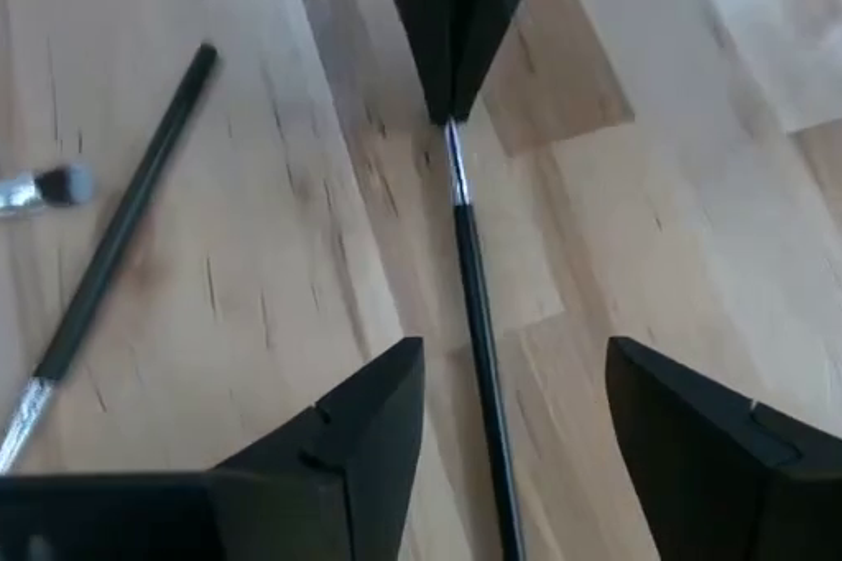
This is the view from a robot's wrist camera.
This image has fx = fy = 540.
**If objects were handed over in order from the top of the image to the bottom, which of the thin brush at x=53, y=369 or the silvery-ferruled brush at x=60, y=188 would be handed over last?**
the thin brush

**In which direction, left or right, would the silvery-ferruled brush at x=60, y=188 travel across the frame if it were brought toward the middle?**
right

